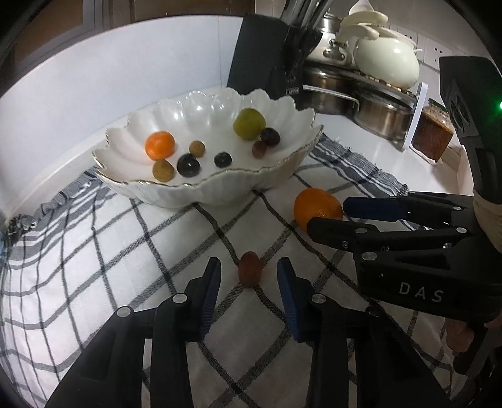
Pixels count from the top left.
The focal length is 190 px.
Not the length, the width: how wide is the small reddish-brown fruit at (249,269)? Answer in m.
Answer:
0.020 meters
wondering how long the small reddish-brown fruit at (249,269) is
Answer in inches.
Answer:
1.1 inches
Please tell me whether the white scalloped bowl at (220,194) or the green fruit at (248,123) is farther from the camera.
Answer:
the green fruit
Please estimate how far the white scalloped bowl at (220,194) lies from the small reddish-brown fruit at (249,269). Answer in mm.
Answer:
61 millimeters
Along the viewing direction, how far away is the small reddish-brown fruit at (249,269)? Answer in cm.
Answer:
14.0 centimeters
